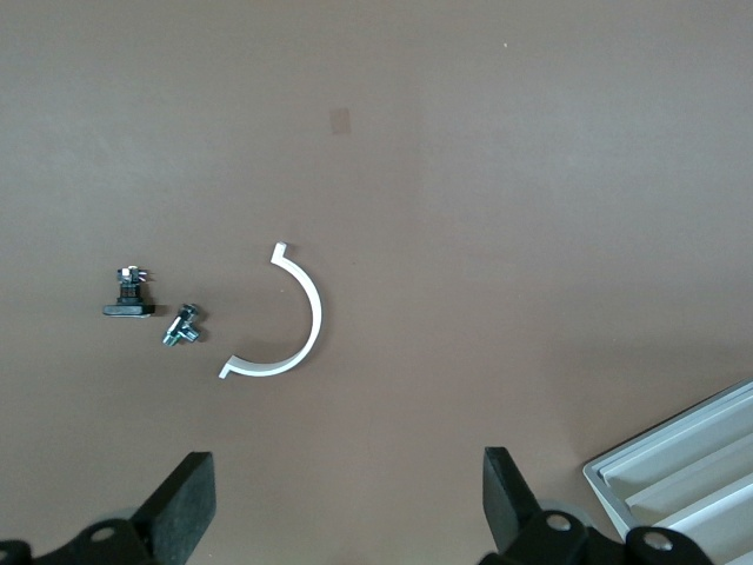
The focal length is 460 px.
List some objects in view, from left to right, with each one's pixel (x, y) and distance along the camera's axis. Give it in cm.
1. white curved plastic part: [235, 364], 60.1 cm
2. white plastic tray: [691, 474], 53.1 cm

